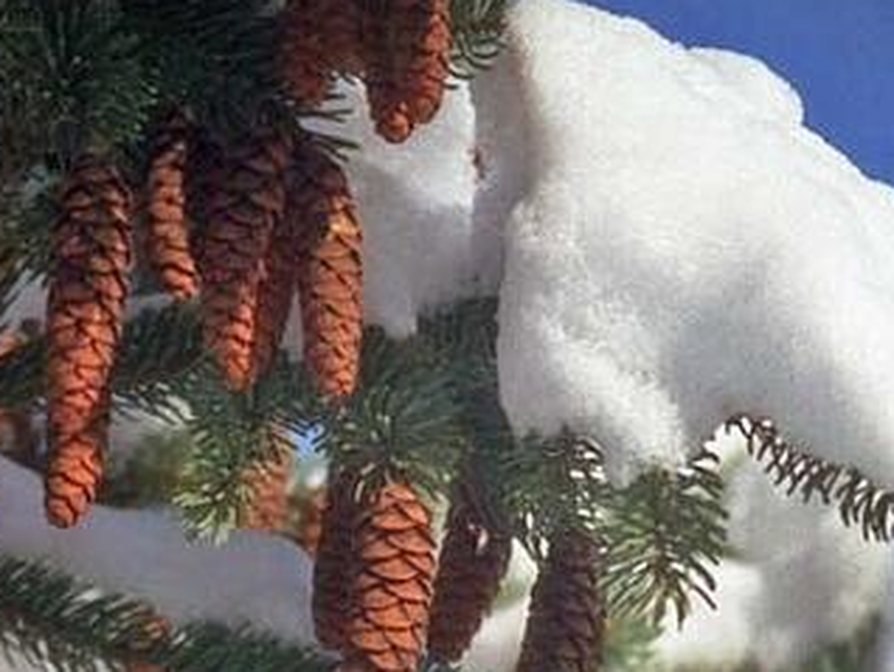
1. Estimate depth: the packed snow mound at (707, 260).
~955 mm
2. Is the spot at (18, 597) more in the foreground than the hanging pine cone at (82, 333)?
No
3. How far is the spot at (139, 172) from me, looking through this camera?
~966 mm
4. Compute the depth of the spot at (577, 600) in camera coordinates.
~1002 mm
